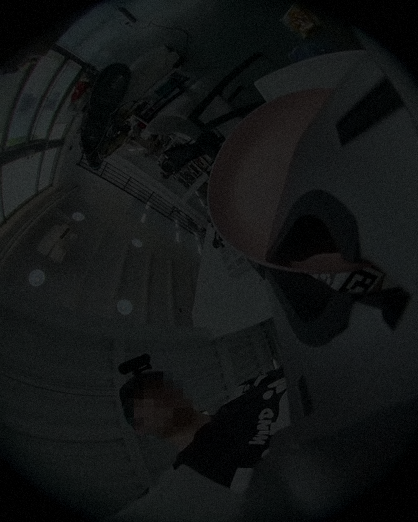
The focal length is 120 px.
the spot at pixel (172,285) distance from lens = 22.1 ft
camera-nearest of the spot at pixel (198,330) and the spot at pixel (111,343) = the spot at pixel (111,343)
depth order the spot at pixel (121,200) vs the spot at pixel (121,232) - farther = the spot at pixel (121,232)
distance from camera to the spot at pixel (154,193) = 16.7 ft
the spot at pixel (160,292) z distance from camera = 19.8 ft
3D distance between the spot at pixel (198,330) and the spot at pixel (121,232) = 20.7 ft
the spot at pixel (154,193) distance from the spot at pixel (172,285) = 16.1 ft
